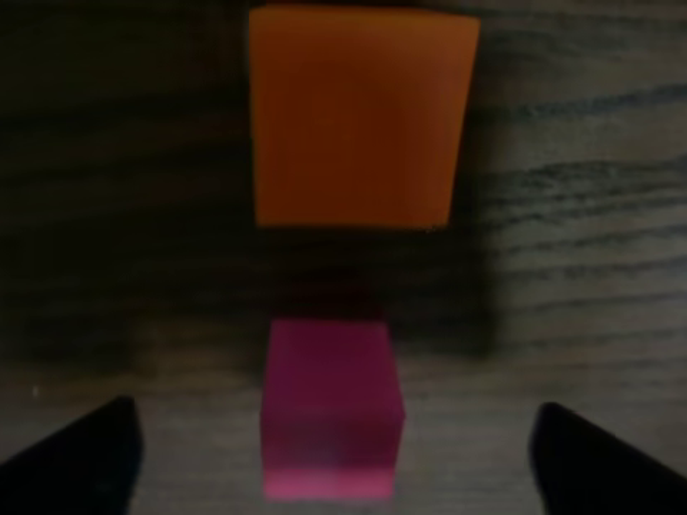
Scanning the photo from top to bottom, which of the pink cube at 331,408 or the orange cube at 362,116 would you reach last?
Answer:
the pink cube
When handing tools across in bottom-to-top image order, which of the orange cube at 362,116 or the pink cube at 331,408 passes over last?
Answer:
the orange cube
